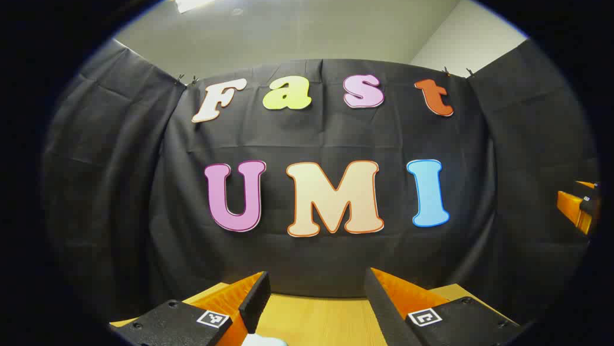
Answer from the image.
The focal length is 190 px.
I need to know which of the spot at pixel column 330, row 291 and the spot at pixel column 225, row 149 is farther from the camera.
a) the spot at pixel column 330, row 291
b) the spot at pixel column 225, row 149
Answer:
b)
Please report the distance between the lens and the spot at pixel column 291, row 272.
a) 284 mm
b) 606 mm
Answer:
b)
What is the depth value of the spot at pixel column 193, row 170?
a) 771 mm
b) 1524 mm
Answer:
a)
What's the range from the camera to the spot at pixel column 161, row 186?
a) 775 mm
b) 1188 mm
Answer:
a)
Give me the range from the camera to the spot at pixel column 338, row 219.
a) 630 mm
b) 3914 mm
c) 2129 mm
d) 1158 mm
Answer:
a)
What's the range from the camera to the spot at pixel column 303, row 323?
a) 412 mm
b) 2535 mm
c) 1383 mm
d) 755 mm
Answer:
a)
